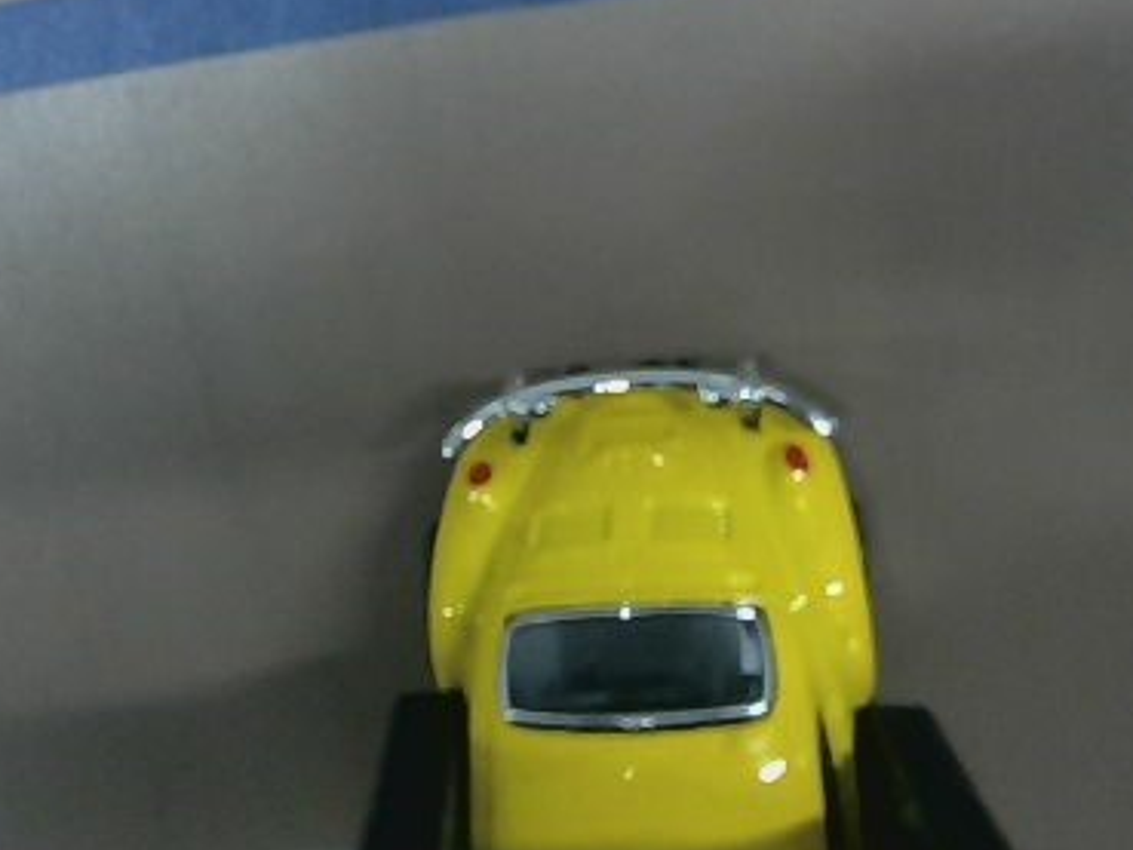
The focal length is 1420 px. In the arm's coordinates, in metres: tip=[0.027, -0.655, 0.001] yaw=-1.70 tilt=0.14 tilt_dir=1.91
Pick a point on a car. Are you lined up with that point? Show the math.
Car: at (652, 630)
Going straight down, the gripper lands at: (663, 748)
Error right in the image: about 0.001 m
Error up in the image: about 0.029 m
Image right, in the arm's axes = (cos(yaw), sin(yaw)) = (cos(-1.70), sin(-1.70)) = (-0.129, -0.992)
Image up, in the arm's axes = (-sin(yaw), cos(yaw)) = (0.992, -0.129)
Move = error right * image right + error up * image up = 0.001 * (-0.129, -0.992) + 0.029 * (0.992, -0.129) = (0.029, -0.005) m
New position = tip + move = (0.027, -0.655) + (0.029, -0.005) = (0.056, -0.660) m
Distance to move = sqrt(0.029^2 + (-0.005)^2) = 0.029 m
Lined up (within 0.02 m)? 0.029 >= 0.02, so no
